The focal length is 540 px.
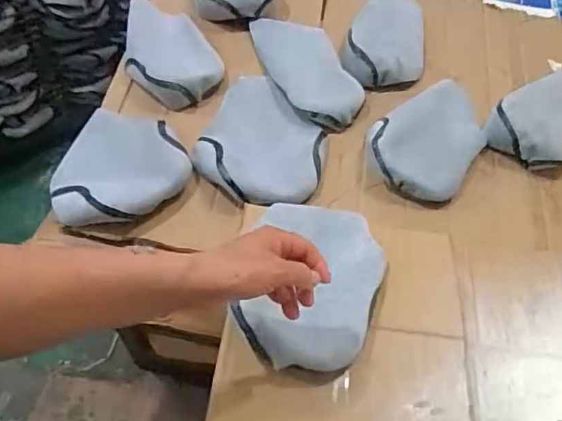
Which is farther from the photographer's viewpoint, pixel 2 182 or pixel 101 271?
pixel 2 182

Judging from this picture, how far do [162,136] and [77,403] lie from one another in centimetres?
73.4

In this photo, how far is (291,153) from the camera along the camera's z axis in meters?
0.86

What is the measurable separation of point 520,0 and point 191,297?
1.13 meters

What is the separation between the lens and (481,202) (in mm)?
882

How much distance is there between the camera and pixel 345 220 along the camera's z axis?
2.379 ft

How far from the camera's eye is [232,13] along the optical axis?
1015 mm

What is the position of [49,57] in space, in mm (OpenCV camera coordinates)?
(-616, -409, 1445)

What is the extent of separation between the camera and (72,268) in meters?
0.41

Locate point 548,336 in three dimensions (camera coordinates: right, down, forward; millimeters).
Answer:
(329, 155, 652)

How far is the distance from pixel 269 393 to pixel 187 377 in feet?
2.54

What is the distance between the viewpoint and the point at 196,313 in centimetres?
77.5

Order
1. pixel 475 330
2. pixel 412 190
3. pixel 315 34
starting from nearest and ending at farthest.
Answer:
pixel 475 330, pixel 412 190, pixel 315 34

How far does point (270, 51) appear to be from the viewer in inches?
39.70

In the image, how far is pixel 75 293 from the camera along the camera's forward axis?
411mm

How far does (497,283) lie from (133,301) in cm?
47.6

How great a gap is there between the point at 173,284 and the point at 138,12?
0.81 m

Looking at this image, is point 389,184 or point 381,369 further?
point 389,184

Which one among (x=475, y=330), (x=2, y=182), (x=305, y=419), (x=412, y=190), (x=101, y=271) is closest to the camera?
(x=101, y=271)

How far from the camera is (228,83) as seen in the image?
985 millimetres

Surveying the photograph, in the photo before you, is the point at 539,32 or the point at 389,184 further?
the point at 539,32

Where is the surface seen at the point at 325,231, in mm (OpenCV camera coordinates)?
(59, 28, 710)

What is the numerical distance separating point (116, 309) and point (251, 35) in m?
0.75
